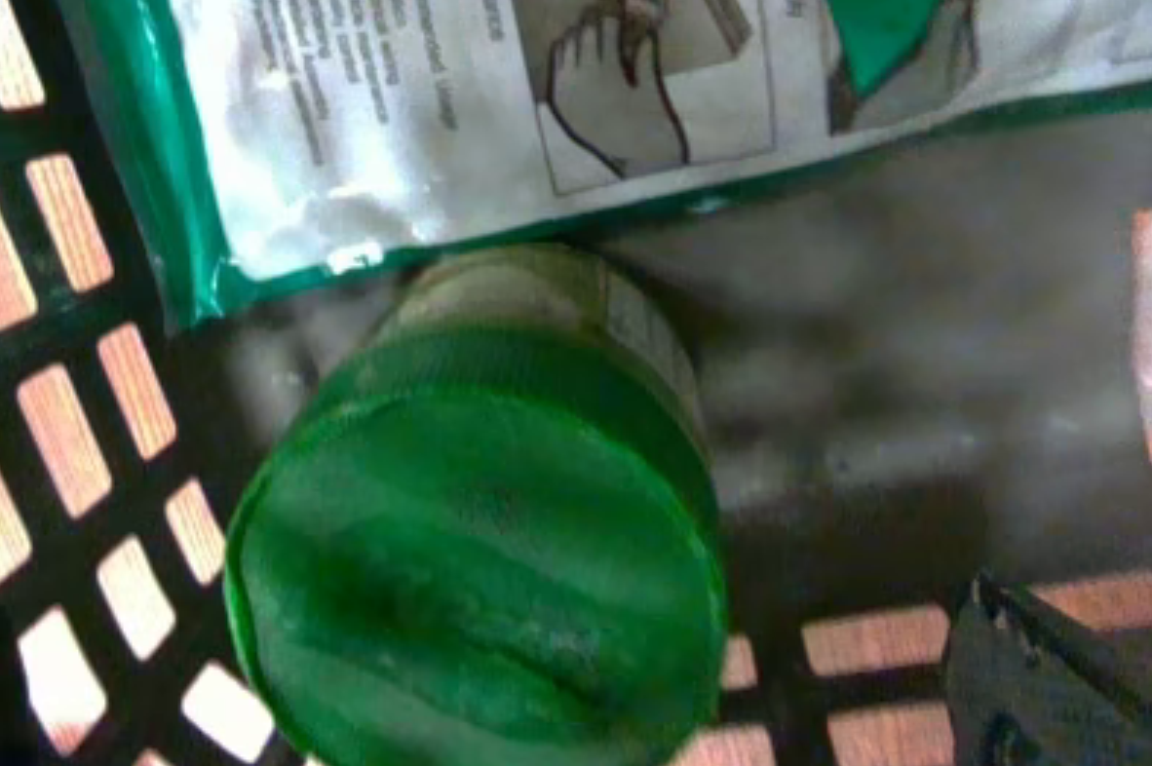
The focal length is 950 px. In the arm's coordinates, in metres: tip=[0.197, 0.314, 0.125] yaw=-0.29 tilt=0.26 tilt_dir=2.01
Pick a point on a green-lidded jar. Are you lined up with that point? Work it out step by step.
Green-lidded jar: pixel (475, 586)
Where the gripper would land: (489, 532)
Error right in the image ~ -0.002 m
Error up in the image ~ -0.008 m
Image right, in the arm's axes = (cos(yaw), sin(yaw)) = (cos(-0.29), sin(-0.29)) = (0.958, -0.286)
Image up, in the arm's axes = (-sin(yaw), cos(yaw)) = (0.286, 0.958)
Move = error right * image right + error up * image up = -0.002 * (0.958, -0.286) + (-0.008) * (0.286, 0.958) = (-0.004, -0.007) m
New position = tip + move = (0.197, 0.314) + (-0.004, -0.007) = (0.193, 0.307) m
Length of the move = sqrt((-0.004)**2 + (-0.007)**2) = 0.008 m
Lined up (within 0.02 m)? 0.008 < 0.02, so yes
